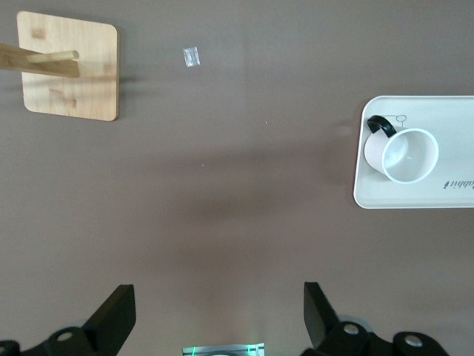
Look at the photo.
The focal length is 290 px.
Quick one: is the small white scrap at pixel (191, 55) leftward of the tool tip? Yep
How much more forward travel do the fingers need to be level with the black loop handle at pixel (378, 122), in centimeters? 32.6 cm
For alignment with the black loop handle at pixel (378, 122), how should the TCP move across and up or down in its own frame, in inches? 9.5 in right, then 5.2 in up
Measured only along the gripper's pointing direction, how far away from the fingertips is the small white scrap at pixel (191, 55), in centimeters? 35.8 cm
